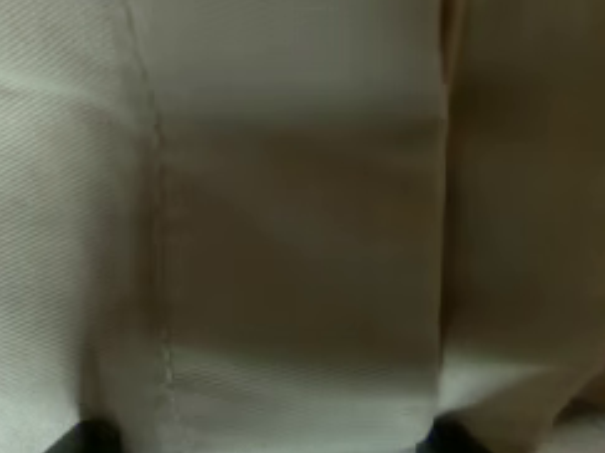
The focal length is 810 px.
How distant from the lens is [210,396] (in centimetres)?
9.4

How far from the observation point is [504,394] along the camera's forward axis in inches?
3.46

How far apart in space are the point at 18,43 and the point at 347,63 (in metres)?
0.032

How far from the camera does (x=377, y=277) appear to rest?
0.270 feet

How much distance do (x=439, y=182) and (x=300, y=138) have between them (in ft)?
0.045

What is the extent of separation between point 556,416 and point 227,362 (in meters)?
0.036

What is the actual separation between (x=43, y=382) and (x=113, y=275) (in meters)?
0.022

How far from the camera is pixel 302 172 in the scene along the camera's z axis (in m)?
0.079

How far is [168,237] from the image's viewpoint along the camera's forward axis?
0.278 ft

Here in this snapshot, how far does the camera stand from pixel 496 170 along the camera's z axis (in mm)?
75

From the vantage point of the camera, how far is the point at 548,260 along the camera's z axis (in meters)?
0.078

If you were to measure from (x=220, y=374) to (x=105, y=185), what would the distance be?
25 mm

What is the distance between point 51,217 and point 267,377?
0.097ft

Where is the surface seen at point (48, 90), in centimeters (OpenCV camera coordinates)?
(-2.5, -1.4, 7.9)

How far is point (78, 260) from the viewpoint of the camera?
0.088 m

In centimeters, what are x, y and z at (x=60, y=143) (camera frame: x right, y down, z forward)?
(-2.5, -0.9, 8.2)

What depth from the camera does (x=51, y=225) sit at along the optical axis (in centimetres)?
8.7

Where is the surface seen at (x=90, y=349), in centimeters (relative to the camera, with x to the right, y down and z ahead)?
(-2.5, 1.4, 9.5)
